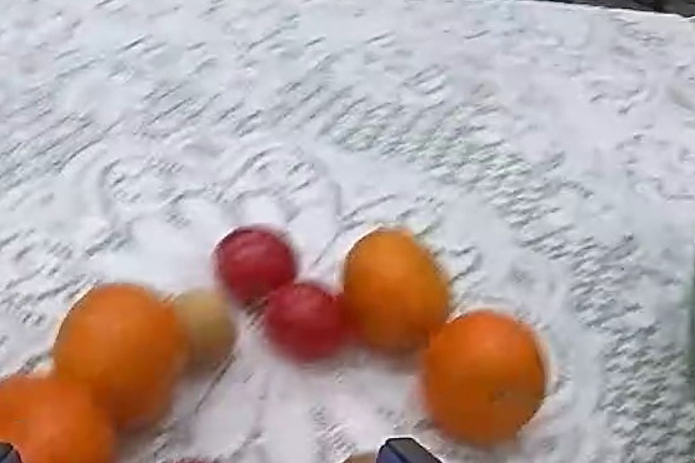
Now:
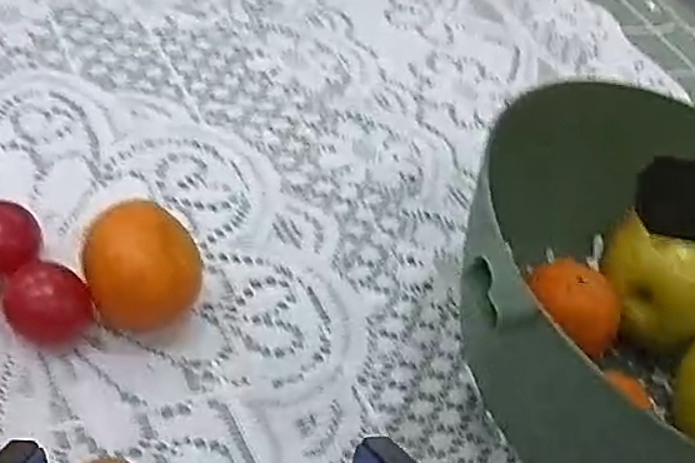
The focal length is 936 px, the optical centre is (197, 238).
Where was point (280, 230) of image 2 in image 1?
[515, 276]
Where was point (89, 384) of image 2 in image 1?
[348, 397]
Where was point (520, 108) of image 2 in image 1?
out of view
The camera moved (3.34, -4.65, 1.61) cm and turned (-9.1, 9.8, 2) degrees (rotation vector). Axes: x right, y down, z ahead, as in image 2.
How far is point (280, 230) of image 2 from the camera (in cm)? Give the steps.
In image 1: (515, 276)
Lens distortion: too large to triangulate
Estimated depth ≈ 37.7 cm
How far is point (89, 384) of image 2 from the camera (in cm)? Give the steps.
In image 1: (348, 397)
Lens distortion: small
With the camera's turn undone = (348, 397) rotated by (9.1, -9.8, -2) degrees = (188, 243)
Shift in y = 243 - 384 = -141 px
Pixels from centre = 243 - 238 = 5 px
Depth = (focal length · move down - pixels from centre · move ahead) / shift = (936 · (-4.65) - 5 · 1.61) / (-141) = (-4352.4 - 8.05) / (-141) = -4360.45 / (-141) = 30.9 cm
